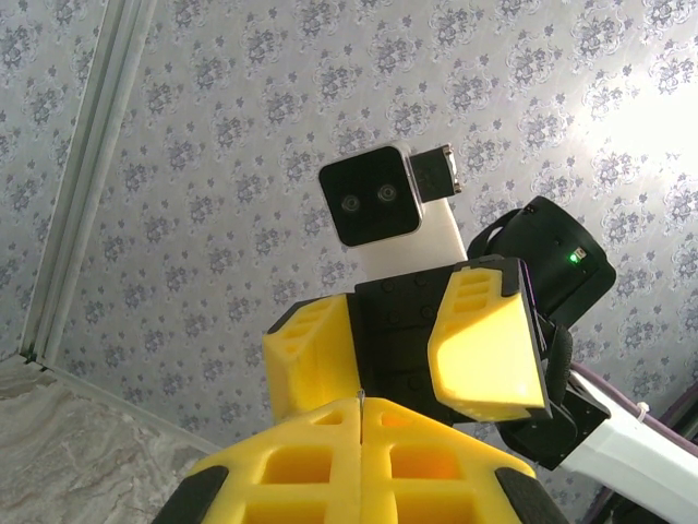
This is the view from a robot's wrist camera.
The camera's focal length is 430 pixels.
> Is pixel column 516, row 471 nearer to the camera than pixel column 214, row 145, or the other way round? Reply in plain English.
Pixel column 516, row 471, by the look of it.
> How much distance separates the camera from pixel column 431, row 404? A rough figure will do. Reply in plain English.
Looks like 188mm.
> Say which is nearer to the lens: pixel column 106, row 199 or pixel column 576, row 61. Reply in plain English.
It's pixel column 576, row 61.
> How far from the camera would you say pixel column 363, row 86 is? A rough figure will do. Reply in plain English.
Roughly 602mm.
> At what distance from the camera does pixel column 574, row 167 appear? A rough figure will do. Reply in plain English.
598mm or so.
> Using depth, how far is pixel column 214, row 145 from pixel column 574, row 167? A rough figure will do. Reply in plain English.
Looks like 526mm.
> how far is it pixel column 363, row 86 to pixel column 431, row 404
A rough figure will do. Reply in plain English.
I get 517mm.
